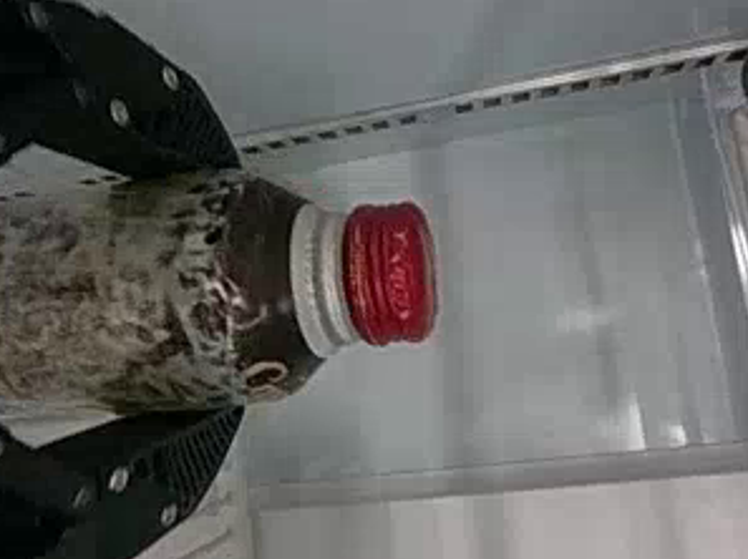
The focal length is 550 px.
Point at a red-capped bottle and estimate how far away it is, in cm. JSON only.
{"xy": [172, 293], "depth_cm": 13.7}
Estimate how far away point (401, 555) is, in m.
0.271
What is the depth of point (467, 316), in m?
0.291
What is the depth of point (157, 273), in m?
0.138
